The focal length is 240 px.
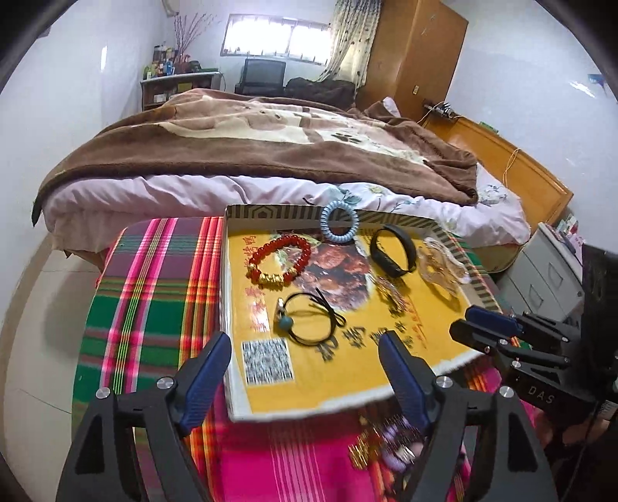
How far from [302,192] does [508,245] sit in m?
0.918

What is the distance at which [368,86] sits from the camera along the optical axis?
182.2 cm

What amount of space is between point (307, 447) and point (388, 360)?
0.343 ft

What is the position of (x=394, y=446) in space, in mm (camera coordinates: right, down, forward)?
(71, 142, 142)

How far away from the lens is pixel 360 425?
158 mm

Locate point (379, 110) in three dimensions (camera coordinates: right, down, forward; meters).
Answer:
(0.585, -1.285, 1.531)

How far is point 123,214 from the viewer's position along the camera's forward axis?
383mm

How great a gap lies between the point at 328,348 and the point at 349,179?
489mm

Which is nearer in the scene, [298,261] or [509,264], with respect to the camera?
[298,261]

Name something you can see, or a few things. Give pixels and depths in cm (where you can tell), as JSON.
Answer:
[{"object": "pale blue coiled hair tie", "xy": [340, 223]}, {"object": "brown blanket", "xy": [270, 154], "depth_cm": 58.0}, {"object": "teal bead", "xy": [286, 323], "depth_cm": 19.8}, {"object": "bright plaid cloth", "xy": [154, 293], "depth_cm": 20.1}]

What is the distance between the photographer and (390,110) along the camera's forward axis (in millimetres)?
1524

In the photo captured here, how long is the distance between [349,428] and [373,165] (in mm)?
785

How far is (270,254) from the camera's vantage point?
0.867 feet

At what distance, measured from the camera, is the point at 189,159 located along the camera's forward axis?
46.1 cm

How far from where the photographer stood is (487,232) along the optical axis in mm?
682

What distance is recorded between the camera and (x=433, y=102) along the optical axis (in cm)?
149.3

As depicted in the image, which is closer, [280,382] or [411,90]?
[280,382]
